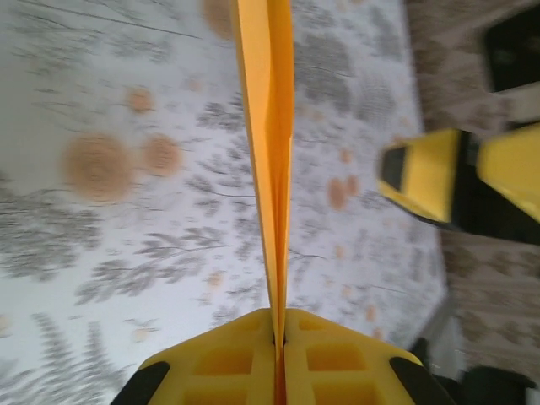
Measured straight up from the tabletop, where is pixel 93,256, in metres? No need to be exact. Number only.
0.00
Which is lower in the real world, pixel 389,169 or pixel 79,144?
pixel 79,144
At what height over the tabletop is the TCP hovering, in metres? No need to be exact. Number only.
0.14
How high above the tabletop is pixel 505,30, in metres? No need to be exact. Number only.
0.19
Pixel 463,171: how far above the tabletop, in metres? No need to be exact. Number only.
0.16
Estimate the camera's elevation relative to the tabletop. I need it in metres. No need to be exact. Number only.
0.20
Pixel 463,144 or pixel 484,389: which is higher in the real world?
pixel 463,144
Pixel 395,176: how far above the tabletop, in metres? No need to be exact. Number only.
0.13
